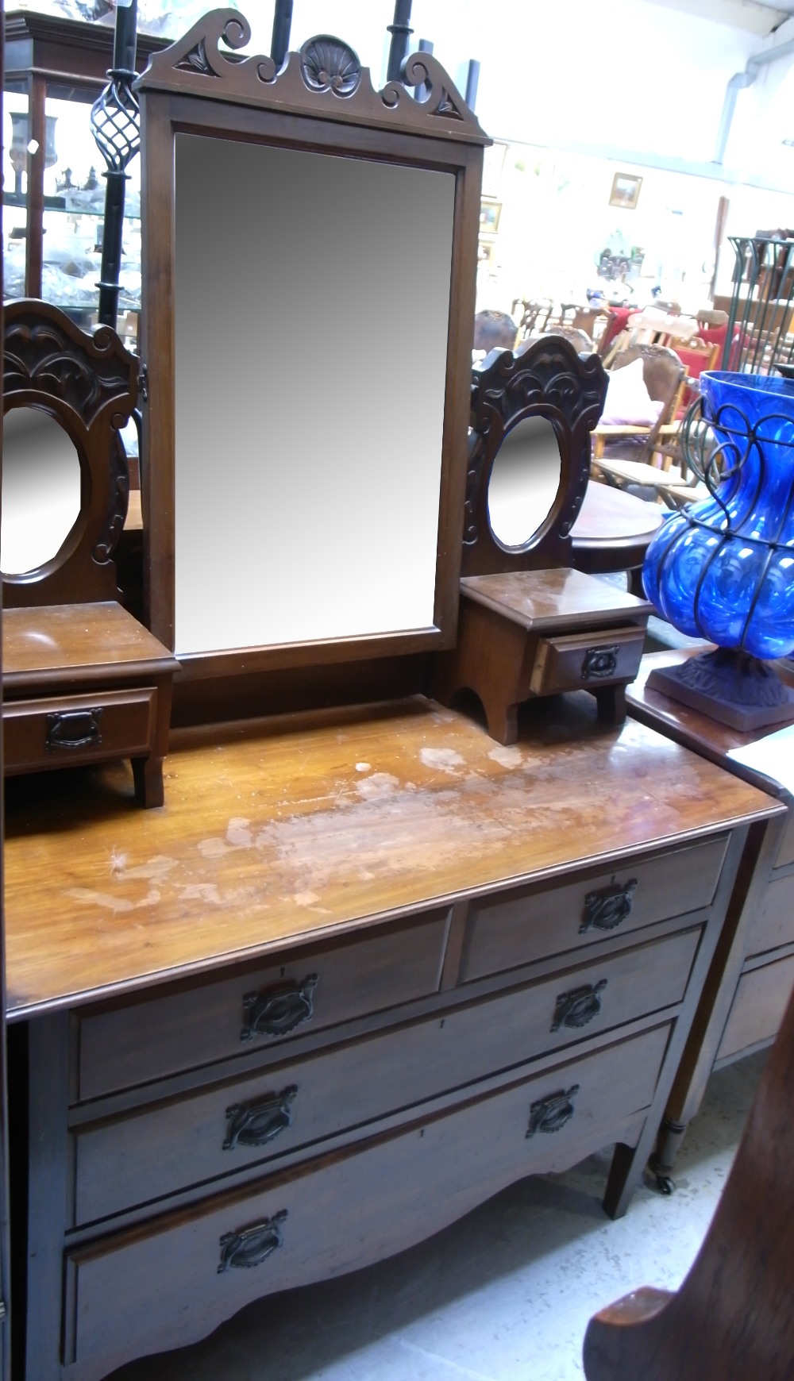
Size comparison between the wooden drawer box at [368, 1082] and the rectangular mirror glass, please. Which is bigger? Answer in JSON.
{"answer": "wooden drawer box"}
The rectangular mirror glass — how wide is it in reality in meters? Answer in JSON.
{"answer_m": 0.39}
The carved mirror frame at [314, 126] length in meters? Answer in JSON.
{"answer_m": 0.85}
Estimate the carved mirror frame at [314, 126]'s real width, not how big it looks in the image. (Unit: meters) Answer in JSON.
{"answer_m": 0.46}
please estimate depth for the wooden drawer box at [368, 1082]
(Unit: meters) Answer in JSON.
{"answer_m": 2.19}
